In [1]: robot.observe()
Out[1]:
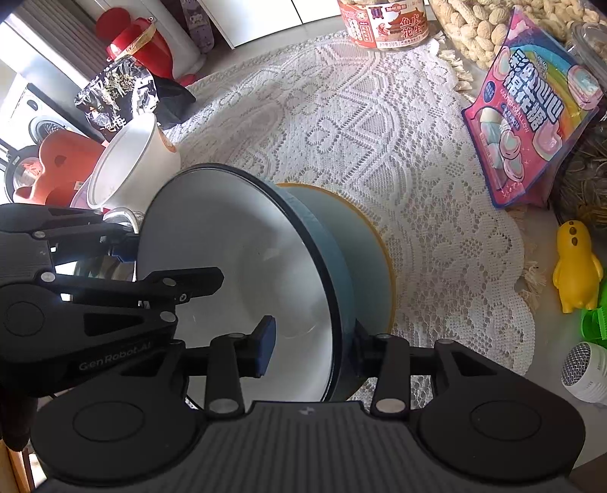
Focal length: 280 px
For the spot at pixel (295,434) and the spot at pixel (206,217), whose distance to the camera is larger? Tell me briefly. The spot at pixel (206,217).
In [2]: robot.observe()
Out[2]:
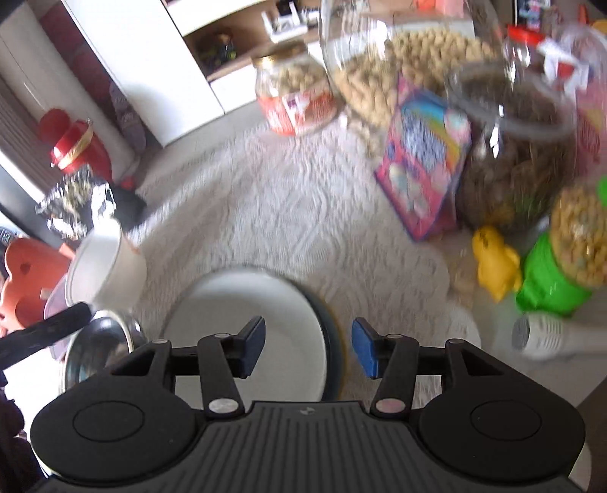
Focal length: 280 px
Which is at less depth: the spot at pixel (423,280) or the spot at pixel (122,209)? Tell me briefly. That would be the spot at pixel (423,280).
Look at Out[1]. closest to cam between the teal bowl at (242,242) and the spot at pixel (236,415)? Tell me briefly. The spot at pixel (236,415).
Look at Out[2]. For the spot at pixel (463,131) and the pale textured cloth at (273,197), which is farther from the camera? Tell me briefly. That would be the pale textured cloth at (273,197).
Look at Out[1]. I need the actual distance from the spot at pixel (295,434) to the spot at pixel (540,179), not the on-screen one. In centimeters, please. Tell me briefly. That's roughly 22.2 cm.
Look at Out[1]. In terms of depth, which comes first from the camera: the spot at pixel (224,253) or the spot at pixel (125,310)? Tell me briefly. The spot at pixel (125,310).
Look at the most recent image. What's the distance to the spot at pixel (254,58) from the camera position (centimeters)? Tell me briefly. Around 35.5 cm.
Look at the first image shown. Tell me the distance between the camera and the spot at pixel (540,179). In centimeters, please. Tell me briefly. The depth is 15.0 cm.
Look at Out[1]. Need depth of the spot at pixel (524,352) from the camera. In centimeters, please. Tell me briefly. About 15.1 cm.
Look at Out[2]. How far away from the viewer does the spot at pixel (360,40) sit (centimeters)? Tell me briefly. Looks like 29.9 cm.
